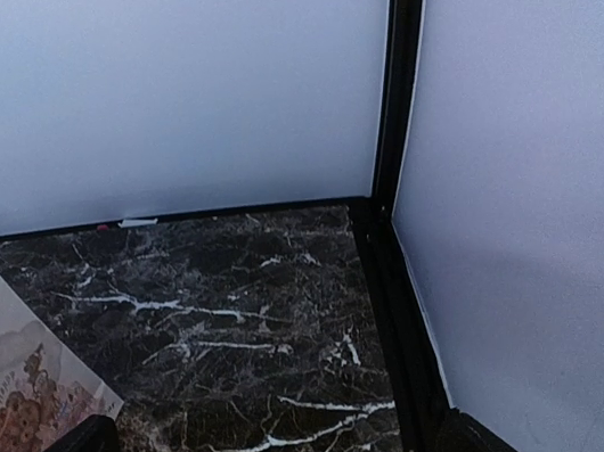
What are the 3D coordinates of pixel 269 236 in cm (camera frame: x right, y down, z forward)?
(-4.3, 1.4, 52.1)

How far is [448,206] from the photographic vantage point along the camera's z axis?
39.6cm

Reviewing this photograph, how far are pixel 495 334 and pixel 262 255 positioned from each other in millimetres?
297

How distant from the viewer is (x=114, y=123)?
461mm

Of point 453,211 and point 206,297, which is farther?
point 206,297

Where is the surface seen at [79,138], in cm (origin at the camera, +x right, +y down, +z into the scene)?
(-30.3, -12.4, 46.6)

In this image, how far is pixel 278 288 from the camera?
45.9 centimetres

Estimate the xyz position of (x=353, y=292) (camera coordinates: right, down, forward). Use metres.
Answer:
(0.061, 0.077, 0.453)

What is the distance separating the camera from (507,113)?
26.7cm

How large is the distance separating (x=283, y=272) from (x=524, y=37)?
1.196 feet

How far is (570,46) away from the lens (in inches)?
7.19

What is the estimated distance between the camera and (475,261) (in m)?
0.341

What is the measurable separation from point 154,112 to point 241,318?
280mm

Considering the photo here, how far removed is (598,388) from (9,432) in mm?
382

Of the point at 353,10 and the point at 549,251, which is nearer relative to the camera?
the point at 549,251

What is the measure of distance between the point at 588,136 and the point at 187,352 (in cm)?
41.0

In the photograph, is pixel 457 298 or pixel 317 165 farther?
pixel 317 165

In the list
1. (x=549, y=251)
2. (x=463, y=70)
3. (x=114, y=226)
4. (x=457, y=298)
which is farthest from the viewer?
(x=114, y=226)

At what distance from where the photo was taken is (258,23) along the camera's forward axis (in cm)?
40.3

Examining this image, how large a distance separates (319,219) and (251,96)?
19.0 centimetres

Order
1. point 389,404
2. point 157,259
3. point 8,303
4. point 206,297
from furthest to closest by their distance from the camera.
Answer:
point 157,259
point 206,297
point 389,404
point 8,303

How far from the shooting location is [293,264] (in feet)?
1.587

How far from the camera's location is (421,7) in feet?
1.252
